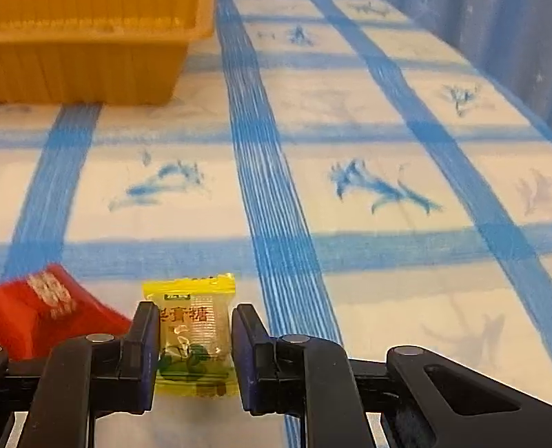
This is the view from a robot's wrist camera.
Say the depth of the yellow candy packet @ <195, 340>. About 13.6 centimeters
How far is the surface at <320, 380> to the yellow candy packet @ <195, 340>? About 6.1 centimeters
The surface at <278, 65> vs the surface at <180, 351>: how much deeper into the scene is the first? About 26.6 centimeters
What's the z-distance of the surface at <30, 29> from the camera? About 42.7 centimeters
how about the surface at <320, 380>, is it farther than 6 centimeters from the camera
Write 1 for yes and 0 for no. 1
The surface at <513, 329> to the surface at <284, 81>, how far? About 25.0 centimeters
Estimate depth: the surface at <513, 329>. About 21.0 centimeters
